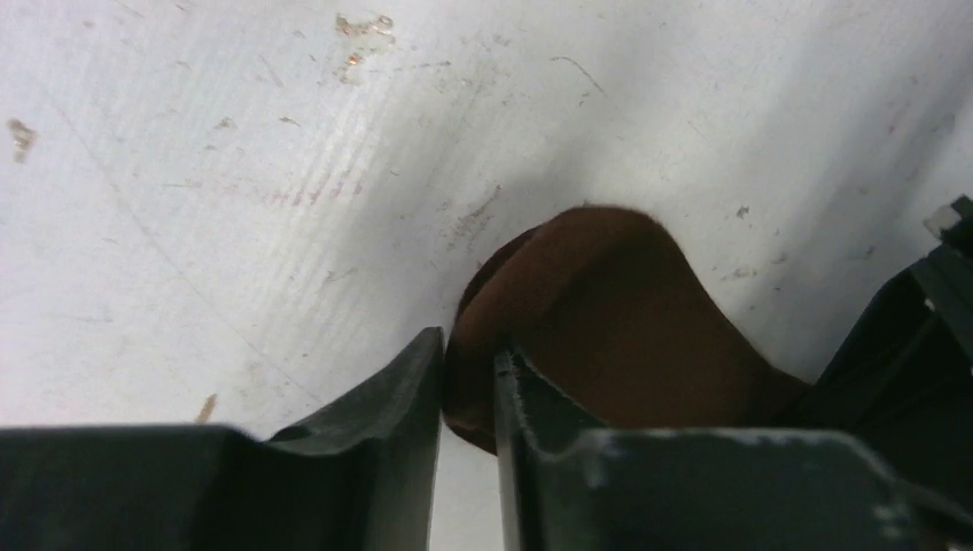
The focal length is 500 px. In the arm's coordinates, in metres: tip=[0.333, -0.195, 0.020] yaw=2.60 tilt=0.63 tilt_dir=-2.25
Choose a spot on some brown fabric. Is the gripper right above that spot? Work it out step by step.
Brown fabric: pixel (589, 289)
Spot straight below the gripper: (466, 335)
Gap right in the picture ≈ 0.039 m
Gap up in the picture ≈ 0.013 m
Picture right, in the arm's axes = (cos(yaw), sin(yaw)) = (cos(2.60), sin(2.60)) = (-0.857, 0.516)
Picture up, in the arm's axes = (-sin(yaw), cos(yaw)) = (-0.516, -0.857)
Move = gap right × picture right + gap up × picture up = 0.039 × (-0.857, 0.516) + 0.013 × (-0.516, -0.857) = (-0.040, 0.009) m
Goal = tip + move = (0.333, -0.195) + (-0.040, 0.009) = (0.293, -0.186) m
Distance to move = √((-0.040)² + 0.009²) = 0.041 m
Lined up (within 0.02 m)? 0.041 ≥ 0.02, so no
